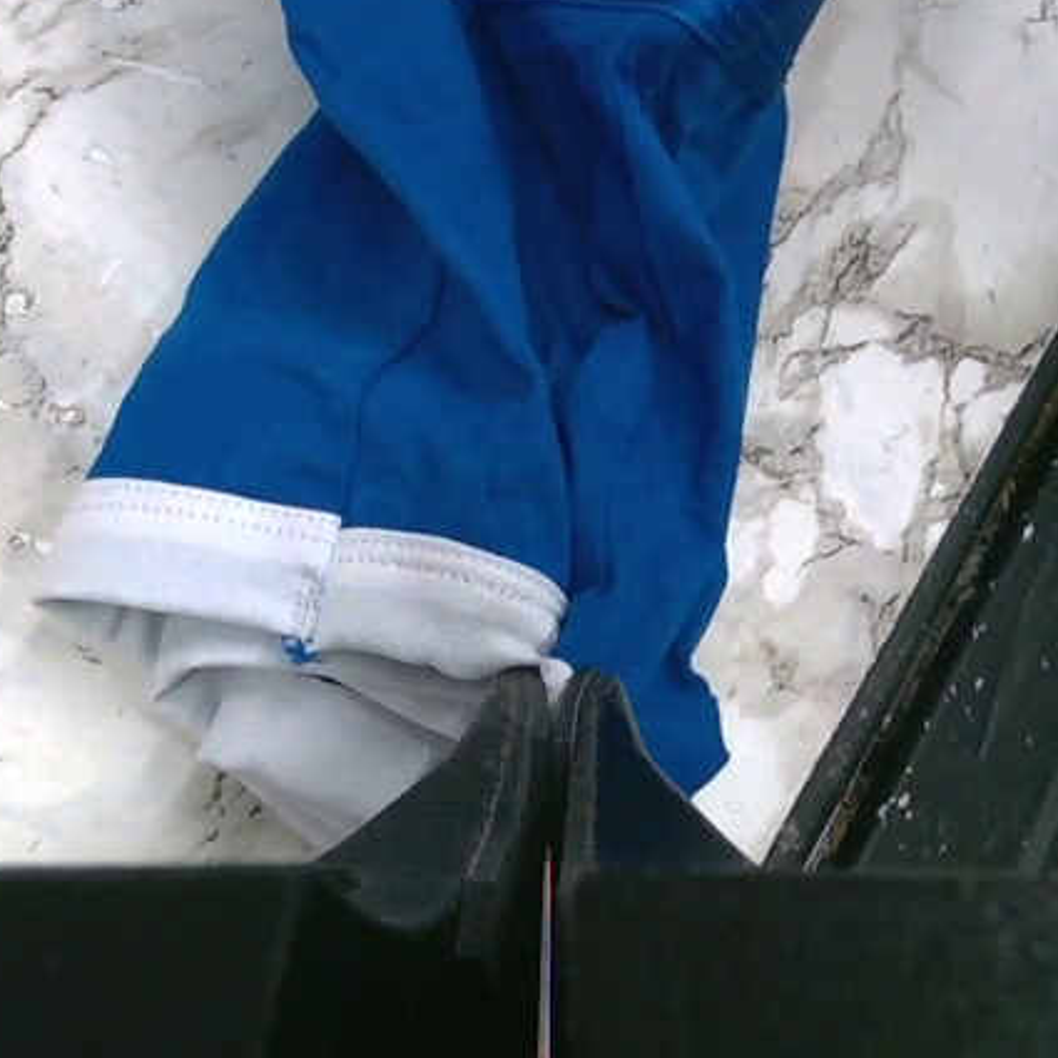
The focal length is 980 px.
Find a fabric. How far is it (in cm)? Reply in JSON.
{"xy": [419, 456], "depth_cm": 15.3}
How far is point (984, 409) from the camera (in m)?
0.27
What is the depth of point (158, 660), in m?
0.15
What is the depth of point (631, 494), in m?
0.17
